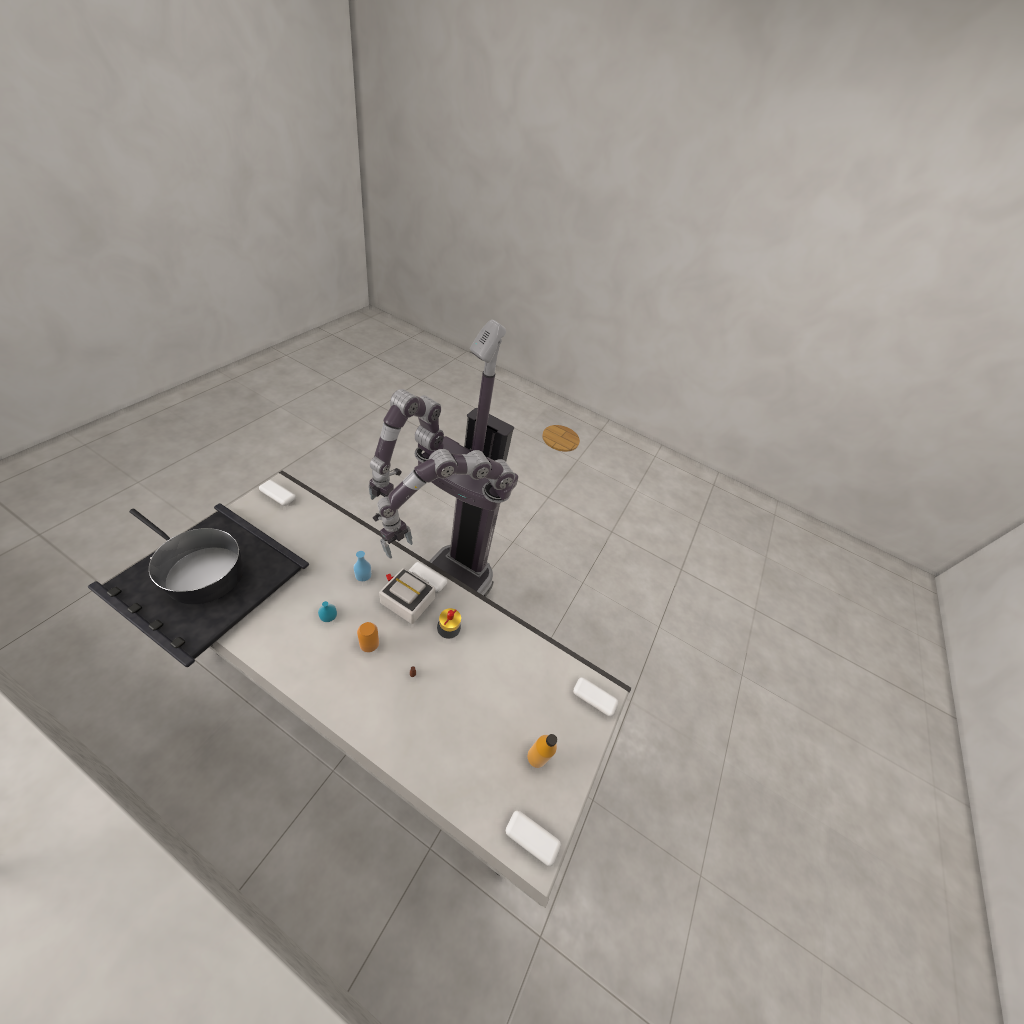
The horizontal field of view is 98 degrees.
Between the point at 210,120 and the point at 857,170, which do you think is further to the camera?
the point at 210,120

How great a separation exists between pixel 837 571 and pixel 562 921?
3.357 m

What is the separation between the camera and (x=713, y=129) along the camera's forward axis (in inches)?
115.42

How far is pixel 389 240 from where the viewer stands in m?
4.682

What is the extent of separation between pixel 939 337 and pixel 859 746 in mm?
2737

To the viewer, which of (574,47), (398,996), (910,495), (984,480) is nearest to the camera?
(398,996)

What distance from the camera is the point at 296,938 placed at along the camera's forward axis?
181.7 cm

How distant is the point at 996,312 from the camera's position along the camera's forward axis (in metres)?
2.780

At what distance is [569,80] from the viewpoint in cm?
315.5

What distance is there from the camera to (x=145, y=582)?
1.764 meters

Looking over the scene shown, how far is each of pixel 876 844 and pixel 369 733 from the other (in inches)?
111.36

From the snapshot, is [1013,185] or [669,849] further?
[1013,185]

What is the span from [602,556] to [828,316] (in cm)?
238.2

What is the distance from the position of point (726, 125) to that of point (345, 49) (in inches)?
125.28

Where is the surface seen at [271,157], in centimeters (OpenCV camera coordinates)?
(-195.1, -287.6, 359.9)

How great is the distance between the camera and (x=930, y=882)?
2347 mm

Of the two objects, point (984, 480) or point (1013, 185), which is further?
point (984, 480)

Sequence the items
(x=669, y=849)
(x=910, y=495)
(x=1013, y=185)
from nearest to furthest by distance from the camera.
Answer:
(x=669, y=849)
(x=1013, y=185)
(x=910, y=495)

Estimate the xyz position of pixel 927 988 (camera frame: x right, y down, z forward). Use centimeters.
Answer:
(192.9, 221.2, 206.0)

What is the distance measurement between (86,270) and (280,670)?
3220 mm

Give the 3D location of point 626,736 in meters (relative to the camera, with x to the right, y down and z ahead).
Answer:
(0.663, 1.300, 2.568)

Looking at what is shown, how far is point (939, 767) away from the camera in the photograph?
277.3 cm

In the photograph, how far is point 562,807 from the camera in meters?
1.536
